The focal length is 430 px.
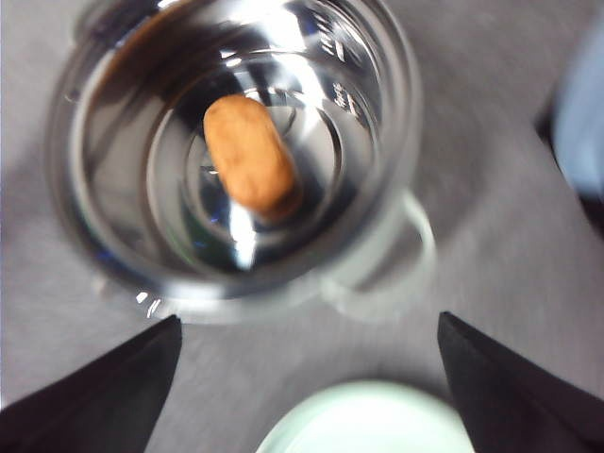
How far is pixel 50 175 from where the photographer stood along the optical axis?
0.269 m

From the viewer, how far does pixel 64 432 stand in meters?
0.073

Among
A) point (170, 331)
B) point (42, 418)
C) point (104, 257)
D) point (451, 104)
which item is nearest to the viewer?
point (42, 418)

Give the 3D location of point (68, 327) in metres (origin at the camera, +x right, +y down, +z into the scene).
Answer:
(-0.219, 0.093, 0.389)

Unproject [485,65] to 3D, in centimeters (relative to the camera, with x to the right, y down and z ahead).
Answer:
(15.4, -14.0, 37.8)

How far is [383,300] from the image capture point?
0.769 feet

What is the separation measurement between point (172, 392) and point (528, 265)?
0.307 metres

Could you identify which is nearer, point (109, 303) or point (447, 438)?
point (447, 438)

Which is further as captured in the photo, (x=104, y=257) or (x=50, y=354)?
(x=50, y=354)

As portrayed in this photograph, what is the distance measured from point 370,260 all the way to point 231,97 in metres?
0.161

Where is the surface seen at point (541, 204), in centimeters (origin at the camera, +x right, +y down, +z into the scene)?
(18.6, -1.7, 34.5)

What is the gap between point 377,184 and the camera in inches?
9.38

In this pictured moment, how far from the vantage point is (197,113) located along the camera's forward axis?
355 mm

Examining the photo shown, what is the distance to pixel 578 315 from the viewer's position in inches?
12.76

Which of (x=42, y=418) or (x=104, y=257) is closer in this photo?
(x=42, y=418)

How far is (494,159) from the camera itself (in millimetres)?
359

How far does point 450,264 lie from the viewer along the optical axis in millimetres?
347

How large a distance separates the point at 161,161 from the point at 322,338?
0.636ft

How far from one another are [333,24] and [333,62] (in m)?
0.028

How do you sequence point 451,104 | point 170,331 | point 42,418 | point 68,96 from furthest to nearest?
point 451,104, point 68,96, point 170,331, point 42,418

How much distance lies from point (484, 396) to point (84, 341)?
379mm

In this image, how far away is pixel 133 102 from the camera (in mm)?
317

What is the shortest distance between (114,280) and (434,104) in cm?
29.3
